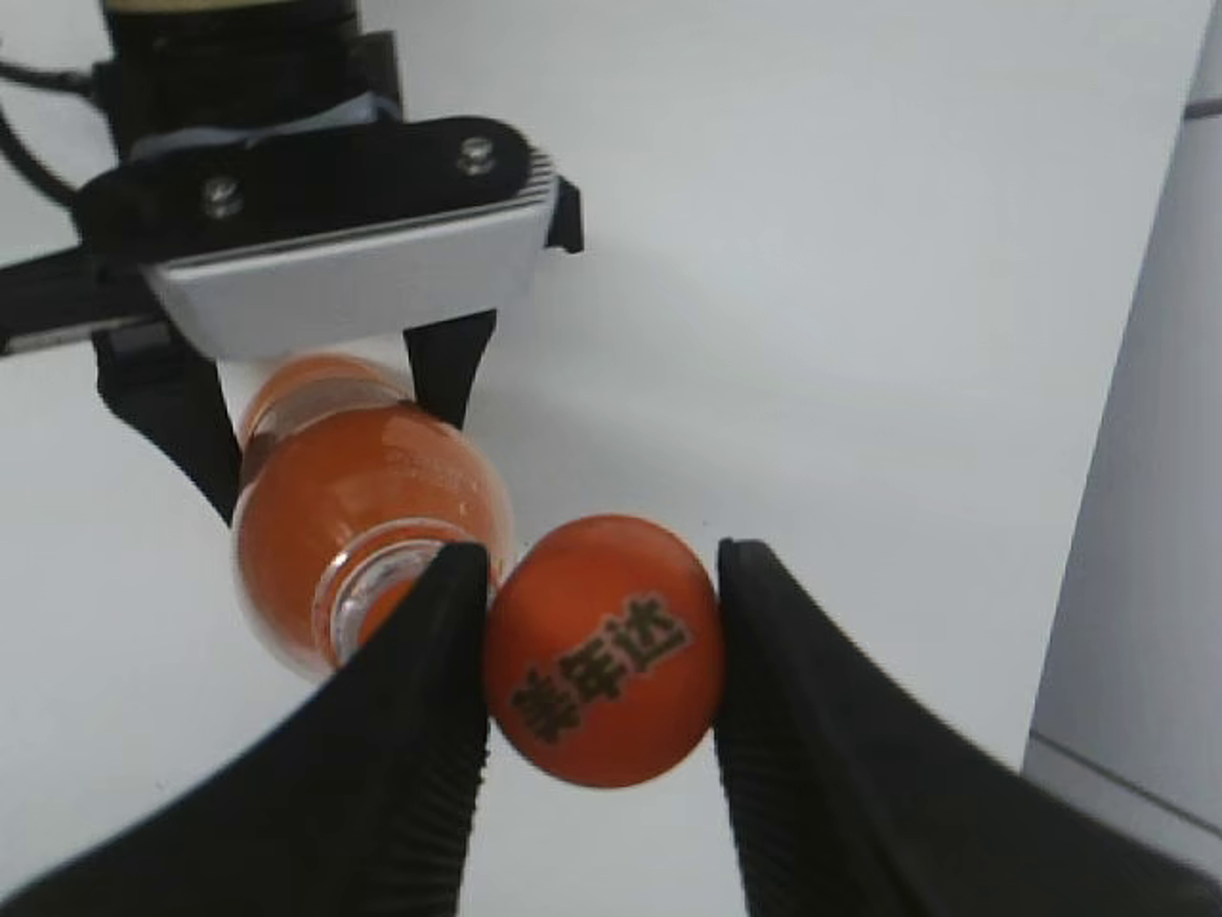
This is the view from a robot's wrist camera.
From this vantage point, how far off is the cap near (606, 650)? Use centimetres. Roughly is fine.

10

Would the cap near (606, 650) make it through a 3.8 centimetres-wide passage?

Yes

